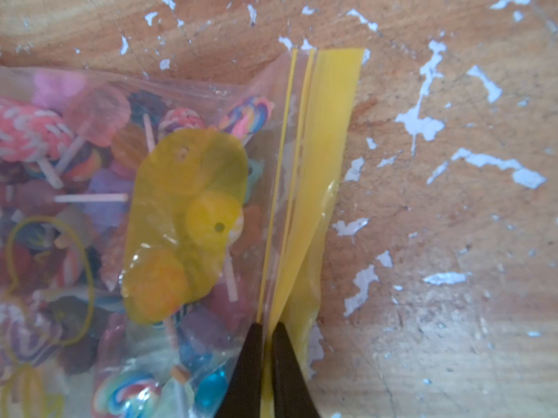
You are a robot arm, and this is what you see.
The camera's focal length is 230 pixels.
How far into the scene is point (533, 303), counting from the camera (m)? 0.096 meters.
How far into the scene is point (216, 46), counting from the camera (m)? 0.102 meters.
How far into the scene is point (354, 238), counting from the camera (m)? 0.101 meters.
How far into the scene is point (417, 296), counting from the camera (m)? 0.100 meters.
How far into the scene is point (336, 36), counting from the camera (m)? 0.098 meters.
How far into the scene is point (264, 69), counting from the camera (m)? 0.101 meters.
